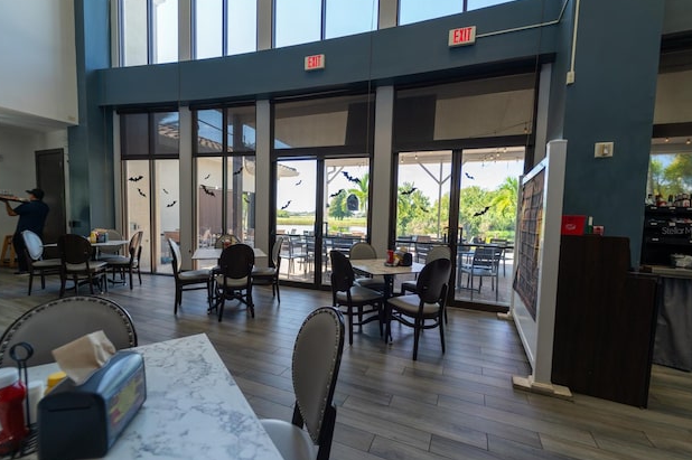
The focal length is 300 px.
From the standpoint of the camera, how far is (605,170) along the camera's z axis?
2.87 meters

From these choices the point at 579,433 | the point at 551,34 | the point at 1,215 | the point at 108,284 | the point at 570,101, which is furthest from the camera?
the point at 1,215

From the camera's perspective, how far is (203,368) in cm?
112

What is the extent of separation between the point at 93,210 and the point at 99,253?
3.68ft

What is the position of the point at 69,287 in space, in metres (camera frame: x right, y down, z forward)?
(-4.71, 0.98, 5.06)

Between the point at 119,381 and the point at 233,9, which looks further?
the point at 233,9

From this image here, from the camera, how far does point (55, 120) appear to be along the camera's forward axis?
5579mm

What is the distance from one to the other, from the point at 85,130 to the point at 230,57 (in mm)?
3336

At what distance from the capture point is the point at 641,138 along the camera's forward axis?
9.03ft

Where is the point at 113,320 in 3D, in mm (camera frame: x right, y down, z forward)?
(-1012, 396, 1293)

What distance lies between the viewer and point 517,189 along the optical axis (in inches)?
160

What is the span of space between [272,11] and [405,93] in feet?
9.15

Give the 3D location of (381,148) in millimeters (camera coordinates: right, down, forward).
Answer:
(550, -1277, 4687)

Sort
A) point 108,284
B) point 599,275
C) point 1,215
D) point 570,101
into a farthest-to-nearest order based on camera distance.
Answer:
point 1,215 > point 108,284 > point 570,101 > point 599,275

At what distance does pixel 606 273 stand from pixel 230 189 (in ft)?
18.3

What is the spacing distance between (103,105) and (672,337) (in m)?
9.27

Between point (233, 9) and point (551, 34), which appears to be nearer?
point (551, 34)

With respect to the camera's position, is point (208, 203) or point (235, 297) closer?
point (235, 297)

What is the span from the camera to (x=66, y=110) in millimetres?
5698

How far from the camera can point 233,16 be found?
5.51m

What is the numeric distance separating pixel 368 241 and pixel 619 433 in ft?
11.3

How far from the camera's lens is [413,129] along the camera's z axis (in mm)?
4575

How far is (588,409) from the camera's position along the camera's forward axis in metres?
2.15
